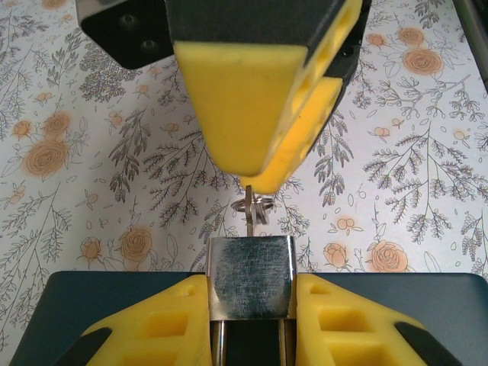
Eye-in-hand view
Q1. depth from camera for the padlock at pixel (252, 274)
I need it in mm.
A1. 91 mm

Q2. to point at the padlock at pixel (252, 274) how must the gripper move in left right and up down
I need it in mm.
A2. Left 0 mm, then up 7 mm

